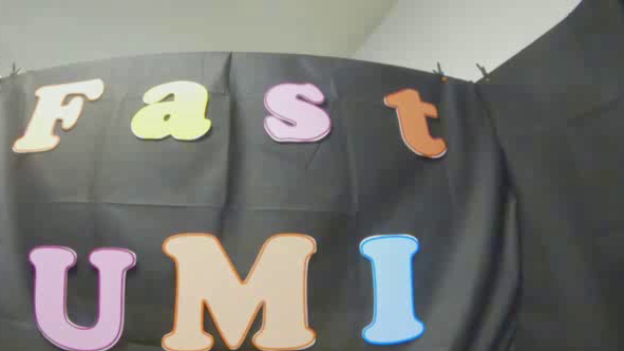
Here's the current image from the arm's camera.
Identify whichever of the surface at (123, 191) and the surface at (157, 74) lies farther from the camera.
The surface at (157, 74)
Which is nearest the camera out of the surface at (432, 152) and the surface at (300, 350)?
The surface at (300, 350)
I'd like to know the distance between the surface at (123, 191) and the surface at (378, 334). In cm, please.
72.5 centimeters
